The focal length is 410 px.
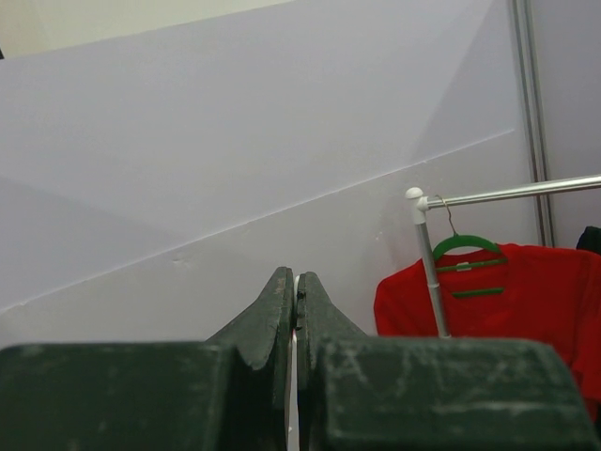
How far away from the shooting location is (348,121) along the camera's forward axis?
781mm

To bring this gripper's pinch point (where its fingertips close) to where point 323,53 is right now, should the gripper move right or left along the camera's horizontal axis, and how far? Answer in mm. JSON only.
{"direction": "right", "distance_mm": 45}

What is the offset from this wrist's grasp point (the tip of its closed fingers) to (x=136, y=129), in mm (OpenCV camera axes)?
(-259, -172, 496)

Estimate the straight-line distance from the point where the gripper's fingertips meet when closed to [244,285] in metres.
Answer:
0.623

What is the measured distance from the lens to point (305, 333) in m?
0.087

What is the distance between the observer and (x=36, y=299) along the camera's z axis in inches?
24.72

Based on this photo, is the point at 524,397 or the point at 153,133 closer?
the point at 524,397

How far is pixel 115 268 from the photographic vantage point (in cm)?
66.7

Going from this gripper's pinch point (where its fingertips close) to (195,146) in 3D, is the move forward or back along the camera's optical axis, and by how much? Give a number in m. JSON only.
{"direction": "forward", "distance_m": 0.535}

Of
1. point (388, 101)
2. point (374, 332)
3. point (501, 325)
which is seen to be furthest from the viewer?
point (374, 332)

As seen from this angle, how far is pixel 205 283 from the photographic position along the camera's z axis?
728mm

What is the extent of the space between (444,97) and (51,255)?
792 millimetres

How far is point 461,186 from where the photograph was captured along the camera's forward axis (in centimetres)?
90.5

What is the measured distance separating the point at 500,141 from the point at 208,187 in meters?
0.665

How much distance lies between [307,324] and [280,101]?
68.0 centimetres

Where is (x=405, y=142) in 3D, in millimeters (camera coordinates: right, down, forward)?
(215, -171, 834)

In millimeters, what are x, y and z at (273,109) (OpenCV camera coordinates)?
(-47, -207, 724)

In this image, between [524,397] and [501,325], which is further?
[501,325]

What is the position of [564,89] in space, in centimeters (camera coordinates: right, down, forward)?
(56.3, -28.9, 85.9)

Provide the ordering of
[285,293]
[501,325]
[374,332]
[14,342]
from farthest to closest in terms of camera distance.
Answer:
[374,332] > [501,325] > [14,342] > [285,293]

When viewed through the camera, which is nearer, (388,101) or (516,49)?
(388,101)

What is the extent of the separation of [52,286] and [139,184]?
20.9cm

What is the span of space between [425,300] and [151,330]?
520 millimetres

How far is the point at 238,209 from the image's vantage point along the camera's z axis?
0.729 metres

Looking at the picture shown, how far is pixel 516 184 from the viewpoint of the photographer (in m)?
0.960

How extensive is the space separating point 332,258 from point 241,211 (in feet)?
0.692

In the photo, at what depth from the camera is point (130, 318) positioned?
68.7 centimetres
